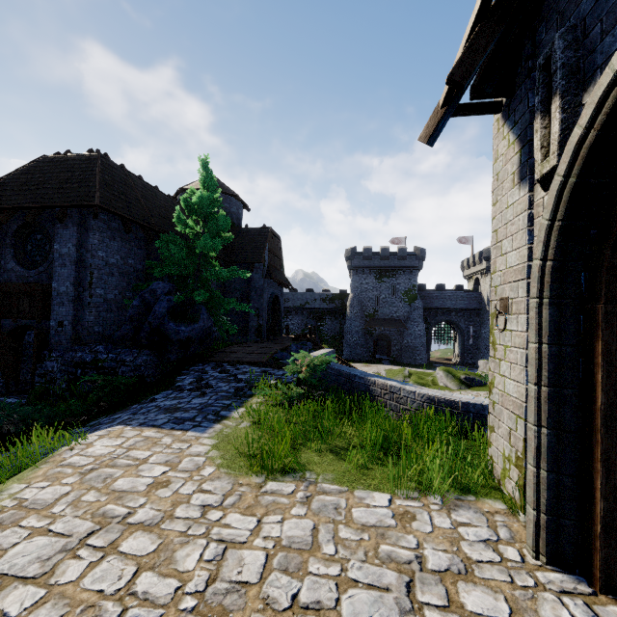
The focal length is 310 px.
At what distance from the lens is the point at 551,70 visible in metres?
2.81

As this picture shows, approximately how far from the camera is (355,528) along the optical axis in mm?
2975

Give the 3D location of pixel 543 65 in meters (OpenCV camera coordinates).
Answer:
(2.26, -2.34, 2.97)

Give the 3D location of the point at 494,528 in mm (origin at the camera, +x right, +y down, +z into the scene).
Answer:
(1820, 2160, 3025)

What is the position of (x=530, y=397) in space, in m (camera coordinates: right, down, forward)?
(1.98, 0.79, 2.75)

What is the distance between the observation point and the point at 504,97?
372cm

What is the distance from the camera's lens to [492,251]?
4.17 metres

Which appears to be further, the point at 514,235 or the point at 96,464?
the point at 96,464

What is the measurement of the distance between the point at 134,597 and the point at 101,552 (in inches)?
24.8

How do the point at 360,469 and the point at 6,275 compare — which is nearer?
the point at 360,469

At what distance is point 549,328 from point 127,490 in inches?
181

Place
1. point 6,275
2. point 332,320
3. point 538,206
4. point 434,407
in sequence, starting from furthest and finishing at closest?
point 332,320, point 6,275, point 434,407, point 538,206

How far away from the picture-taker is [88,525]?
290cm

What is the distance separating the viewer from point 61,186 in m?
12.5

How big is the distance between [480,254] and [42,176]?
5000cm

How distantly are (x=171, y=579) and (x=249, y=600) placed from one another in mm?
637

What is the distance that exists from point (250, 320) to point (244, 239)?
654cm

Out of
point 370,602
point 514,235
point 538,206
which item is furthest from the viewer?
point 514,235

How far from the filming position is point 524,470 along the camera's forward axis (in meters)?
3.23

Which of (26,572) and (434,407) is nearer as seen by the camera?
(26,572)

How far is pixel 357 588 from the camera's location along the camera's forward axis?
2.32m

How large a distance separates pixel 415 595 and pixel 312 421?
11.4 ft

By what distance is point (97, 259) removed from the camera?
39.9 feet
